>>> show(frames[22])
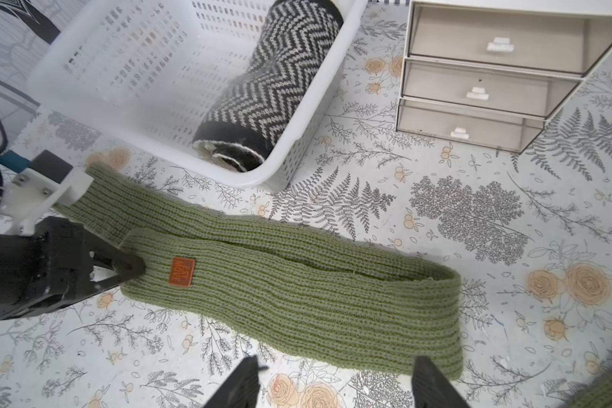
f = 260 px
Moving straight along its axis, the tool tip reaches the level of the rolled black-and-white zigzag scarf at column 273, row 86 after 22.1 centimeters.
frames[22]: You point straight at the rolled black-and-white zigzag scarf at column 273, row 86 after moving 6.3 centimeters to the left and 8.8 centimeters up.
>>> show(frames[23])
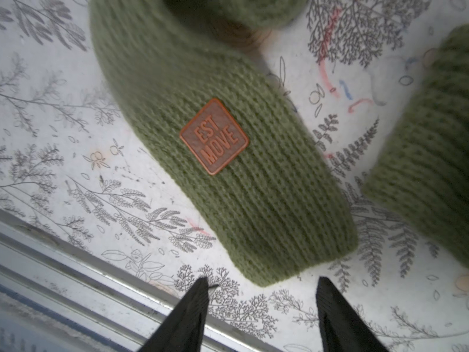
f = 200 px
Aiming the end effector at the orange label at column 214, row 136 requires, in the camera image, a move up.
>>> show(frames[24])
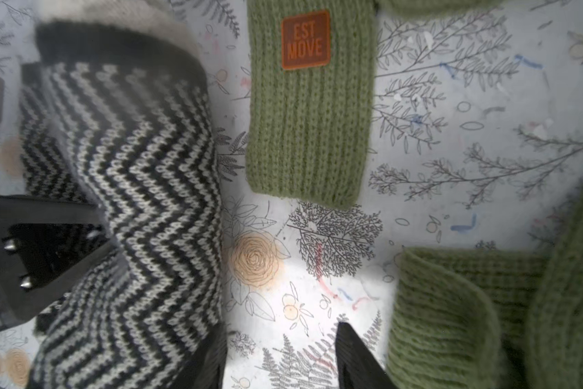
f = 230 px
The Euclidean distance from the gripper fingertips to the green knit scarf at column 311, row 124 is 11.8 centimeters.
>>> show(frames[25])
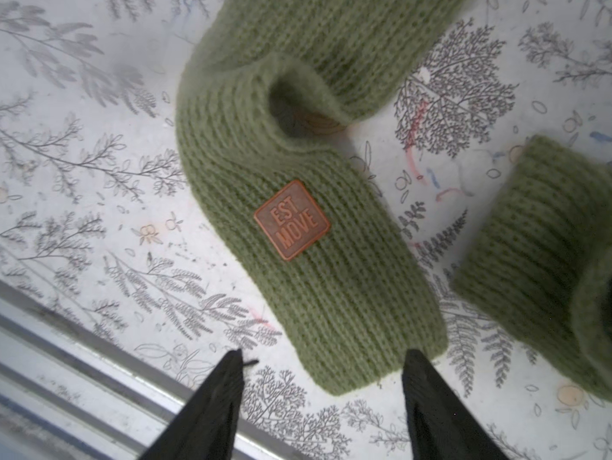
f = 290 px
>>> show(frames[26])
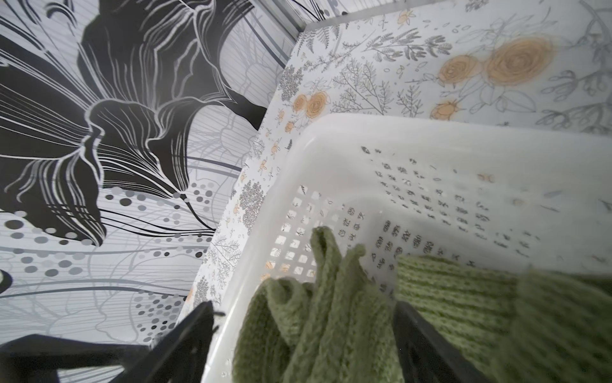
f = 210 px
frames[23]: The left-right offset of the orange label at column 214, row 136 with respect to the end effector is 2.8 centimeters to the left.
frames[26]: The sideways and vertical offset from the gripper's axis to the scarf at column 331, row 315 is 1.6 centimeters to the right and 3.1 centimeters down.
